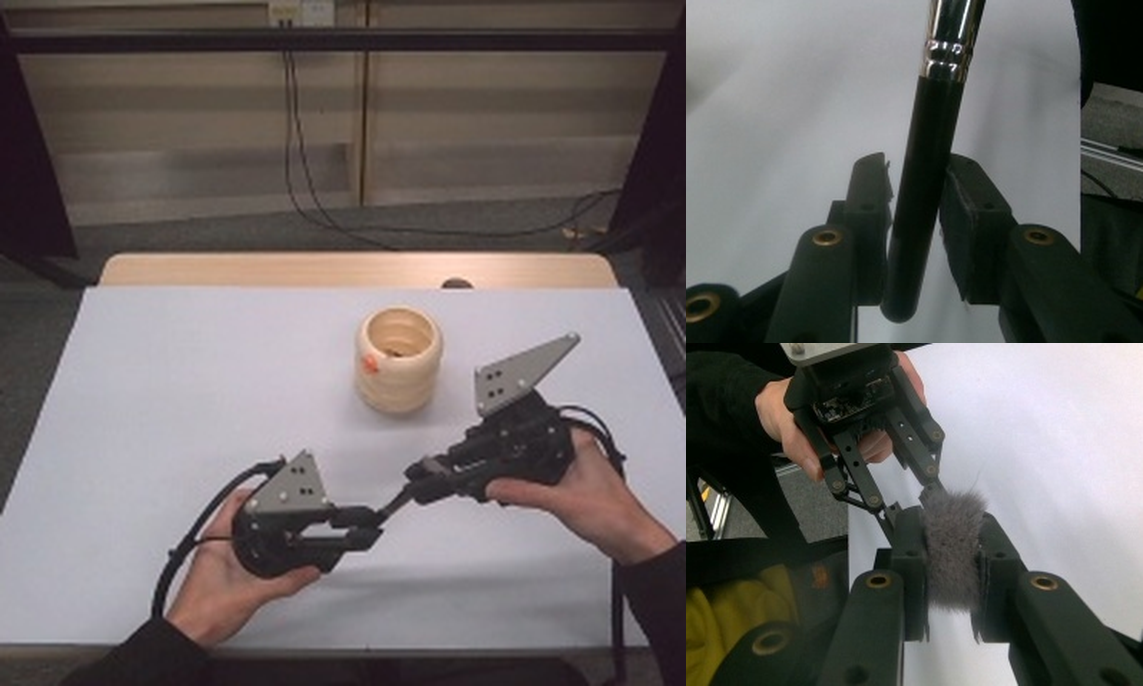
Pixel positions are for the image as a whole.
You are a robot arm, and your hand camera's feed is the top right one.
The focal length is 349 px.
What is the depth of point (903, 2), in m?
0.369
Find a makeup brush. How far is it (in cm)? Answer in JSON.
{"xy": [923, 185], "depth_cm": 9.4}
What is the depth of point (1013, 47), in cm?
32.6
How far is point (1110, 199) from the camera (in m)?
0.323
